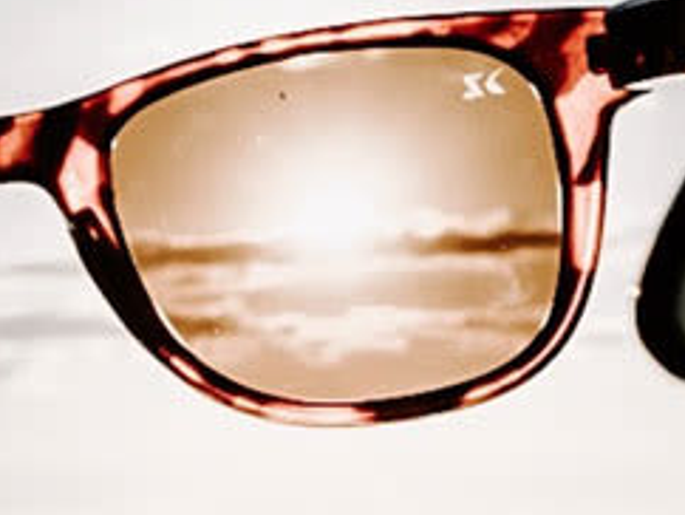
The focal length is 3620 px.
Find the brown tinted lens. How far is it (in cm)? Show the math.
Position in the image: (349, 219)
Endpoints: (123, 219), (559, 219)
Apparent size = 559 - 123 = 436 px
Actual size: about 5.4 cm
Distance = focal length * actual size / apparent size = 3620 * 5.4 / 436 = 44.8 cm
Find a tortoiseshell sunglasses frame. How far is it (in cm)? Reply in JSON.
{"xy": [80, 137], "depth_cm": 43.4}
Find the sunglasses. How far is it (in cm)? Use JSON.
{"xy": [159, 193], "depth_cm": 44.5}
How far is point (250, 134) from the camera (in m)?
0.45
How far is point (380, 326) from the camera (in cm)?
45.5
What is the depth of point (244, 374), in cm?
45.4
